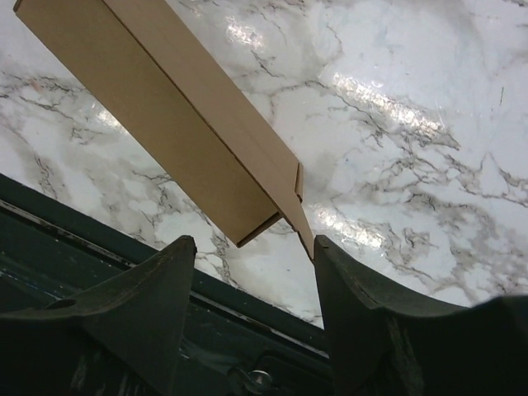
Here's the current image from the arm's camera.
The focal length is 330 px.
the paper box at (166, 124) depth along approach from the jaw tips:
0.067 metres
side shift to align with the paper box at (166, 124):
left: 0.049 metres
